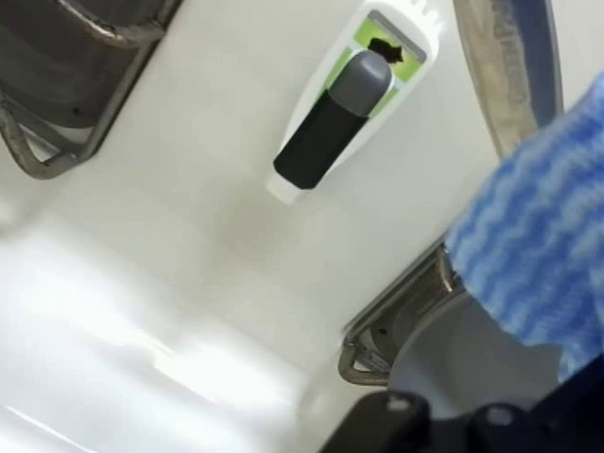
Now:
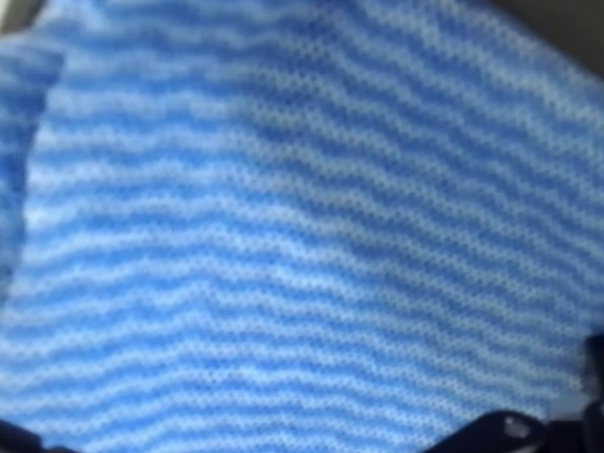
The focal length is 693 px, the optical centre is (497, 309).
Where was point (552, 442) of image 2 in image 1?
on the gripper
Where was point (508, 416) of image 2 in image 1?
on the gripper
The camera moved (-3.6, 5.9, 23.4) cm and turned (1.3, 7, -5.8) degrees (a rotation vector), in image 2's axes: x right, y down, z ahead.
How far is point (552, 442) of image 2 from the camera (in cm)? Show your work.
Same point in image 1: it moves with the camera, so can't triangulate
Depth ≈ 12.3 cm
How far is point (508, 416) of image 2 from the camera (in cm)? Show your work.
Same point in image 1: it moves with the camera, so can't triangulate
Depth ≈ 12.1 cm
